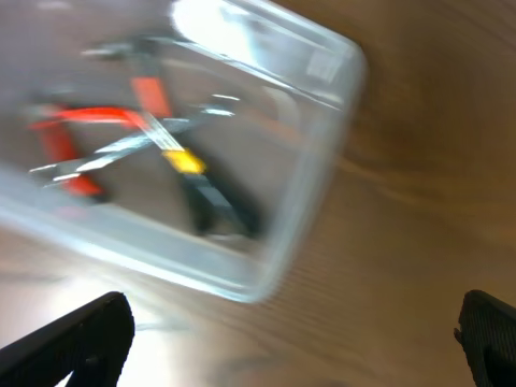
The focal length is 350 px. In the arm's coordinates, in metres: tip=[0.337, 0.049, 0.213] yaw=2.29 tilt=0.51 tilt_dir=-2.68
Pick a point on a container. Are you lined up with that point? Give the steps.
Container: pixel (251, 53)
Spot straight below the gripper: (255, 246)
Error right in the image ≈ -0.007 m
Error up in the image ≈ 0.177 m
Image right, in the arm's axes = (cos(yaw), sin(yaw)) = (cos(2.29), sin(2.29)) = (-0.659, 0.752)
Image up, in the arm's axes = (-sin(yaw), cos(yaw)) = (-0.752, -0.659)
Move = error right × image right + error up × image up = -0.007 × (-0.659, 0.752) + 0.177 × (-0.752, -0.659) = (-0.128, -0.122) m
Target = tip + move = (0.337, 0.049) + (-0.128, -0.122) = (0.209, -0.073) m
Length of the move = √((-0.128)² + (-0.122)²) = 0.177 m
Lined up (within 0.02 m)? 0.177 ≥ 0.02, so no
